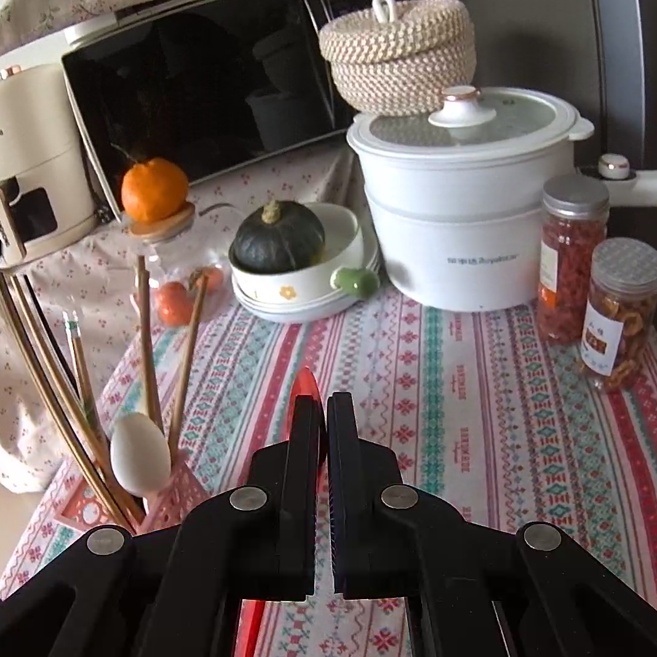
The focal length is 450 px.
<question>If this photo were mirrored by mistake, on which side of the orange seen at (x=153, y=187) would the dark squash appear, right or left?
A) right
B) left</question>
<answer>B</answer>
<question>Leave the leftmost of the two items and take the other. Which one gets taken, the dark squash or the orange seen at (x=153, y=187)?
A) the dark squash
B) the orange</question>
<answer>A</answer>
<question>After spinning the image half a turn, is the white pot seen at (x=485, y=170) on the right-hand side?
A) yes
B) no</question>
<answer>B</answer>
